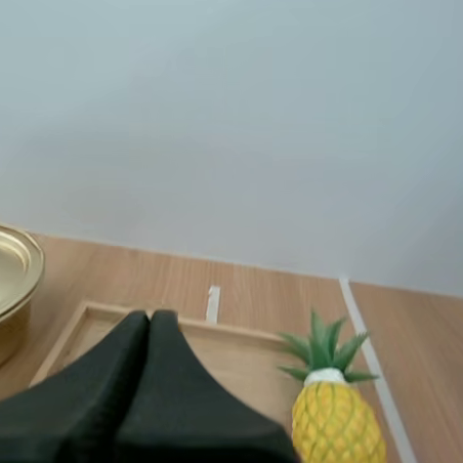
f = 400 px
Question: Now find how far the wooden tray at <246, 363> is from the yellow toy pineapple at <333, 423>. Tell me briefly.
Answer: About 11.8cm.

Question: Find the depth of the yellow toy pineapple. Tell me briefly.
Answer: Looks like 25.5cm.

